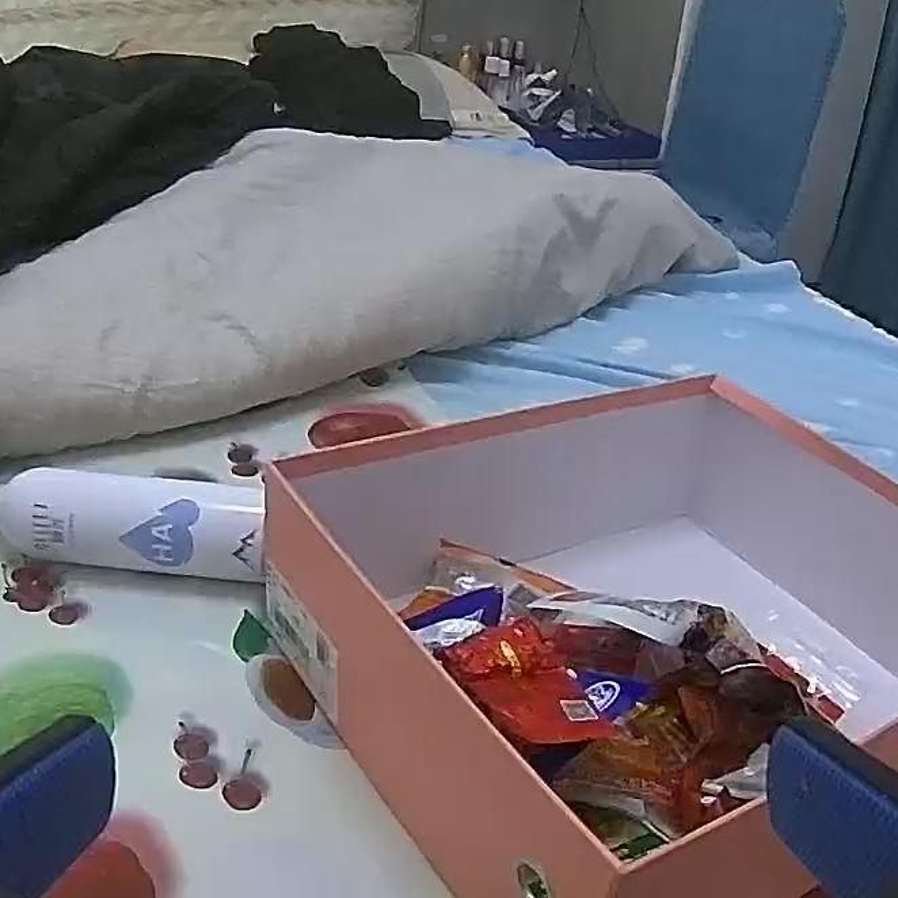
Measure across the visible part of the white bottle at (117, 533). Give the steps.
Real size: about 5.7 cm
Edge pixels: (115, 567), (123, 475)
Size in pixels = sqrt((123 - 115)^2 + (567 - 475)^2) = 92 px
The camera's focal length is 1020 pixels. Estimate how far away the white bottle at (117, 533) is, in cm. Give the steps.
Depth = focal length * real size / size in pixels = 1020 * 5.7 / 92 = 63.2 cm
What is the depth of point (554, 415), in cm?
63.1
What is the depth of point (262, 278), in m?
0.838
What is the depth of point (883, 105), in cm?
236.6
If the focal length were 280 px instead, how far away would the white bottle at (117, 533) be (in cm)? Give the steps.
Depth = focal length * real size / size in pixels = 280 * 5.7 / 92 = 17.3 cm
